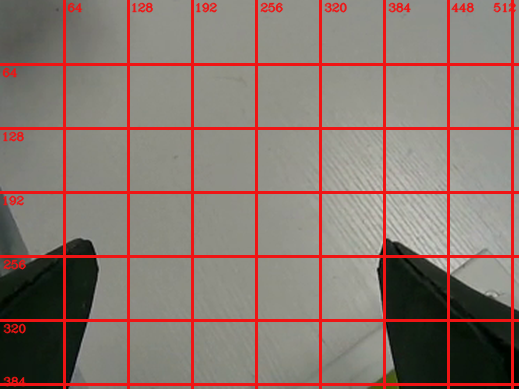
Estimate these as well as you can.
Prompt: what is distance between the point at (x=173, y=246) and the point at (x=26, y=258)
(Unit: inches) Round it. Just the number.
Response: 5

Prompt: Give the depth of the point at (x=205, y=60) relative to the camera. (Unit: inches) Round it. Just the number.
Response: 17

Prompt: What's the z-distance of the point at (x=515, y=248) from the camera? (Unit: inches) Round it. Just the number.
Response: 14

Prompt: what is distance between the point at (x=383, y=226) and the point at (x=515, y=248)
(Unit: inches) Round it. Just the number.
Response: 3

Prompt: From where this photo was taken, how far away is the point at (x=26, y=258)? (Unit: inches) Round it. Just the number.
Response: 16

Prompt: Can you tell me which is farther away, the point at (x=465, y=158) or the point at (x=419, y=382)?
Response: point at (x=465, y=158)

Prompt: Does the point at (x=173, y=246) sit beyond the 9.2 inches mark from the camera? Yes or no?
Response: Yes.

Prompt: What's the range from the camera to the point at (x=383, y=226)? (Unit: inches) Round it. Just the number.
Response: 15

